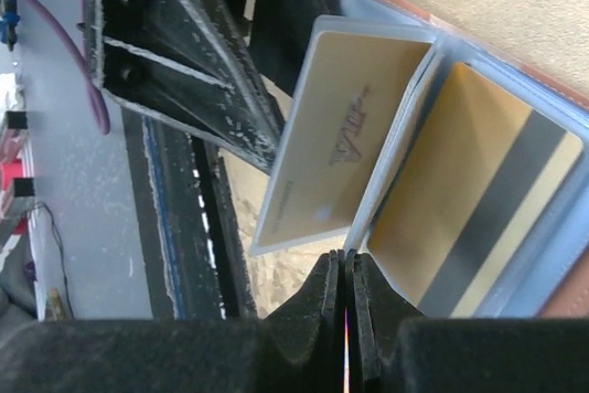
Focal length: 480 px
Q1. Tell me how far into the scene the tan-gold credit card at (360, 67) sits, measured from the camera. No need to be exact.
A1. 0.14 m, roughly.

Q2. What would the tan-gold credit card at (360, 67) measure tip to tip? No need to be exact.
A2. That's around 0.08 m.

